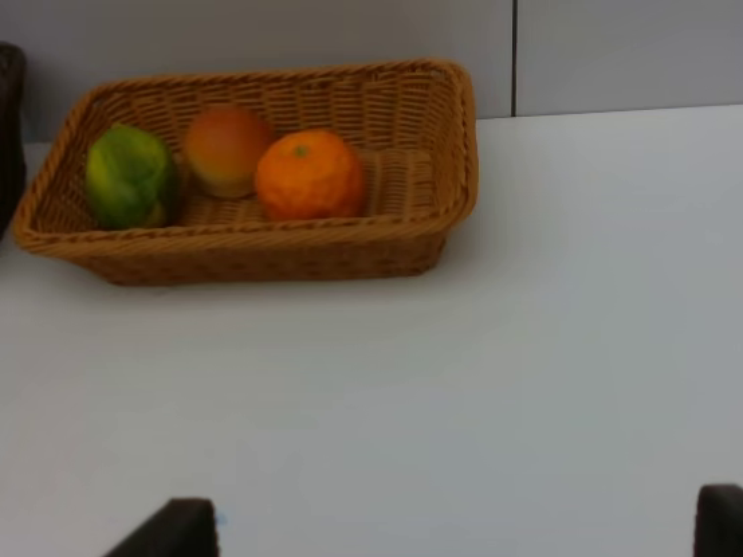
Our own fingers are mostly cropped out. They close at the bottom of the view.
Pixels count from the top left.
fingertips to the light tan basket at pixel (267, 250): 16 in
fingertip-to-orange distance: 17 in
